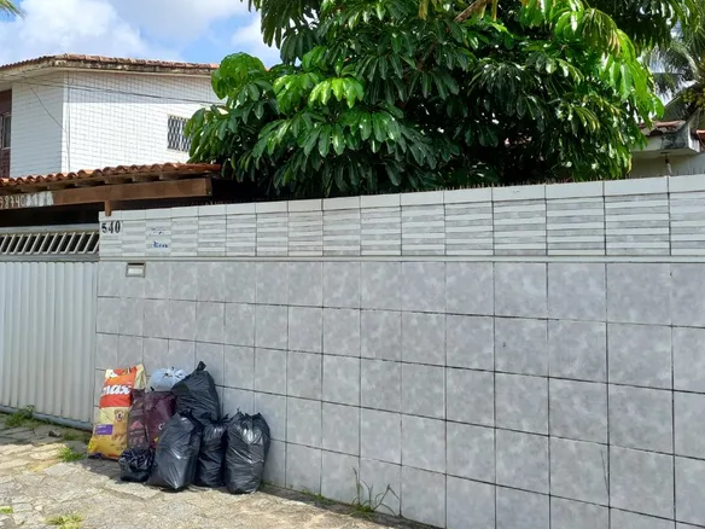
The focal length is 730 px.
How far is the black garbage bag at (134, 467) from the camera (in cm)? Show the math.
Opposite edges: (118, 462), (154, 462)
Physical span ≈ 27.6 cm
Apparent span = 154 - 118 = 36 px
Distance from the camera = focal length * physical span / apparent span = 730 * 27.6 / 36 = 559.7 cm
